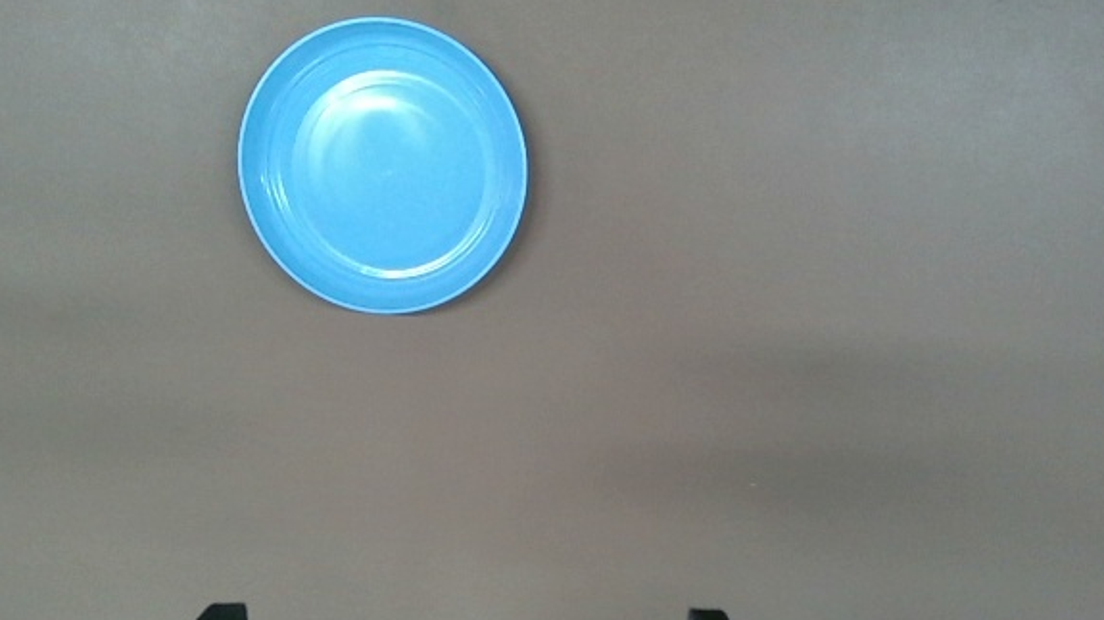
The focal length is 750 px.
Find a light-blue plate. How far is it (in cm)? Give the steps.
Position in the image: (379, 152)
Edge pixels: (383, 18), (383, 311)
Apparent size = 311 - 18 = 293 px
True size ~ 19.9 cm
Depth = focal length * true size / apparent size = 750 * 19.9 / 293 = 50.9 cm
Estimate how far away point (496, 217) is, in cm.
52.4
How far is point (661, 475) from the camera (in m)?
0.588
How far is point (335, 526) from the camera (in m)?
0.602
